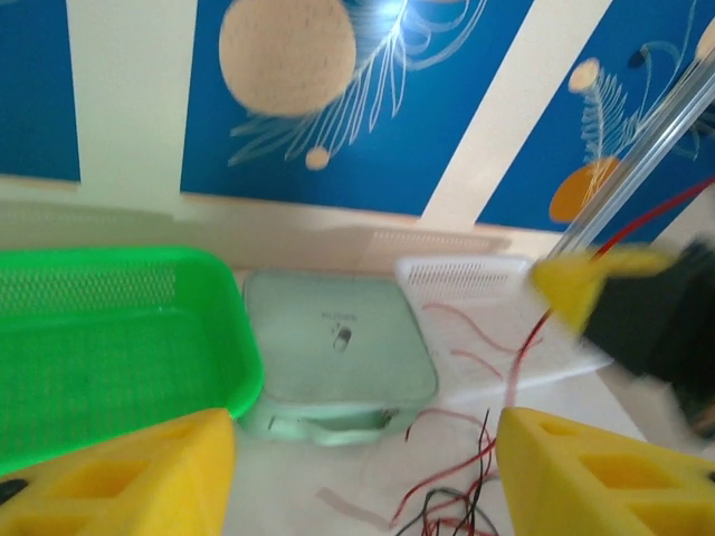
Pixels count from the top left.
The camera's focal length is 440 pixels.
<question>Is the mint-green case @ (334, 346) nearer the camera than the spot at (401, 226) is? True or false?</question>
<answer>True</answer>
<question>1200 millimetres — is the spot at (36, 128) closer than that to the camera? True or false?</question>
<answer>True</answer>
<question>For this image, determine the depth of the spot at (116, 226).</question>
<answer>Around 644 millimetres</answer>
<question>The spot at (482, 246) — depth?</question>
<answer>Around 924 millimetres</answer>
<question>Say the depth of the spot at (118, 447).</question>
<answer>Around 74 millimetres</answer>
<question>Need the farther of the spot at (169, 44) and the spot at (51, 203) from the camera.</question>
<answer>The spot at (51, 203)</answer>
